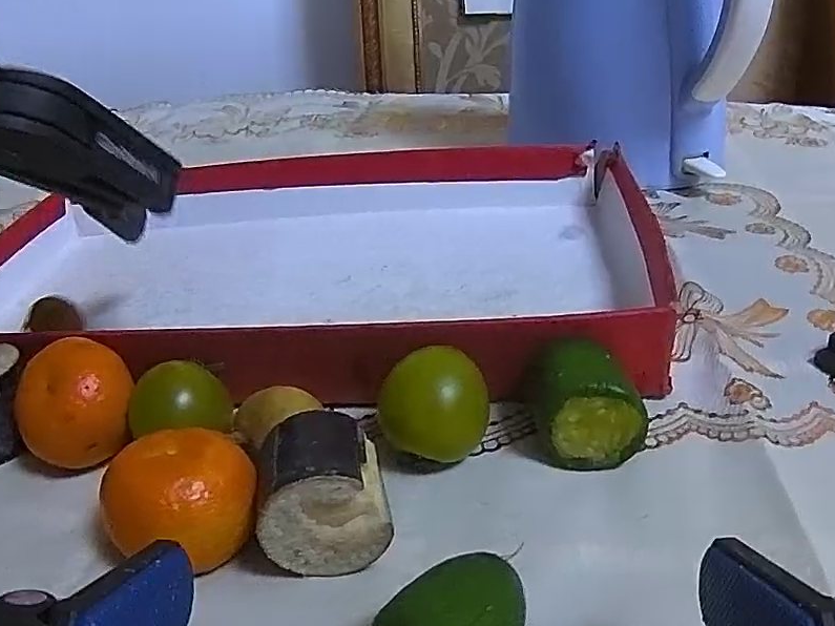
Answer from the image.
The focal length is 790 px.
How broad is the green round fruit?
=> 0.034 m
nearer the camera? the blue kettle or the green round fruit
=> The green round fruit
